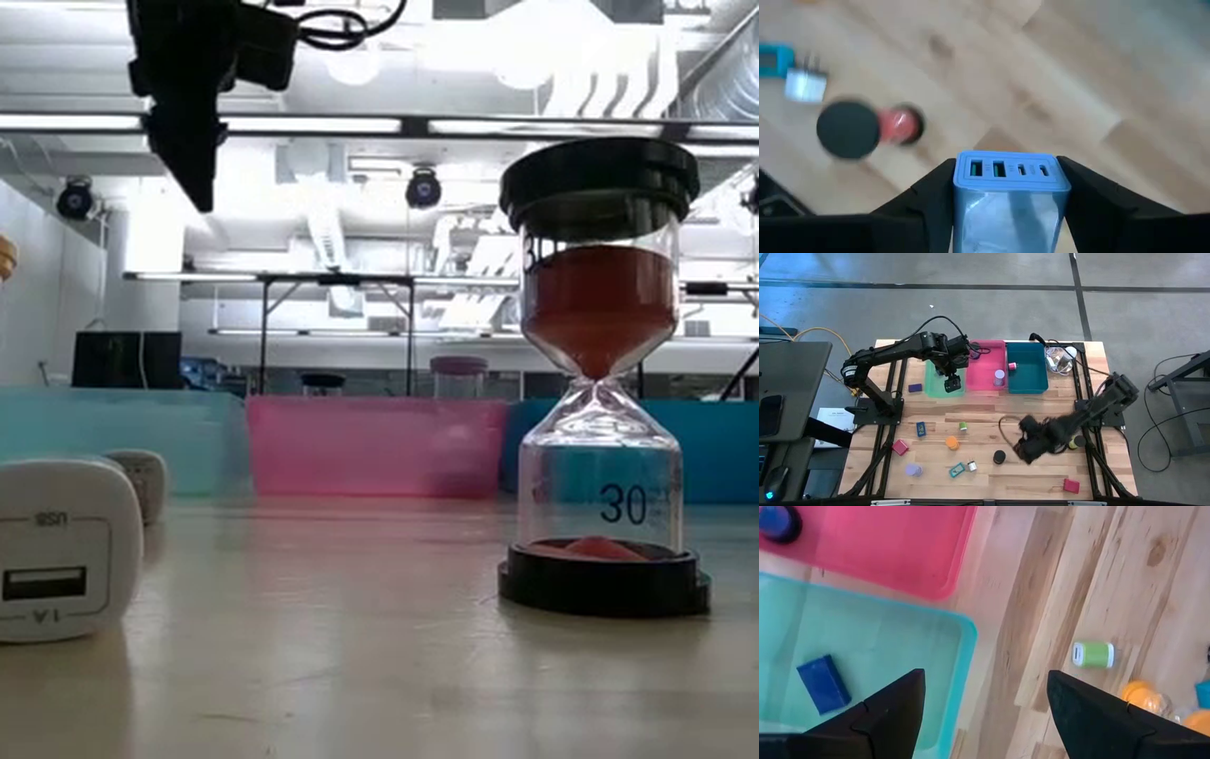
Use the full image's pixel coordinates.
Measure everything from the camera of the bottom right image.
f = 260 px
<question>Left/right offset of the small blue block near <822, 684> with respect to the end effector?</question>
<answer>About 16.7 cm left, I think.</answer>
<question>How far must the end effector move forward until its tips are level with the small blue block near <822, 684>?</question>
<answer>The small blue block near <822, 684>: 15.8 cm.</answer>
